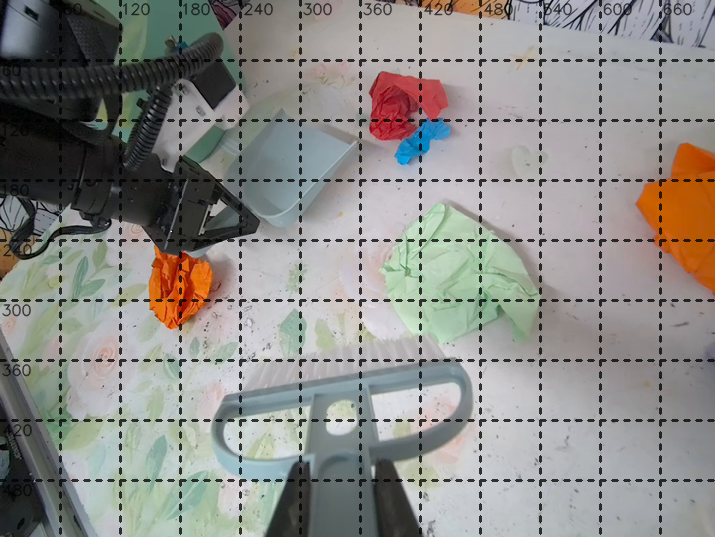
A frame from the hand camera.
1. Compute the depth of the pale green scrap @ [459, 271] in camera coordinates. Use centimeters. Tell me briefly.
Roughly 29.8 centimetres from the viewpoint.
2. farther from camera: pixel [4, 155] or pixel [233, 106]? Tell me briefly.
That's pixel [233, 106].
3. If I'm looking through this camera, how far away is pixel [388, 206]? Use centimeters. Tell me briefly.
Pixel [388, 206] sits about 37.0 centimetres away.
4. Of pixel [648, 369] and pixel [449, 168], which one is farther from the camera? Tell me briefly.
I think pixel [449, 168].
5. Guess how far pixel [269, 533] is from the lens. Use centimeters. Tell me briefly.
6.0 centimetres or so.
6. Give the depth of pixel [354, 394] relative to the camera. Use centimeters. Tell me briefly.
The camera is 11.6 centimetres from pixel [354, 394].
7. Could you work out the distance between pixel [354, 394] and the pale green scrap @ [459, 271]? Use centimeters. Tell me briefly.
20.7 centimetres
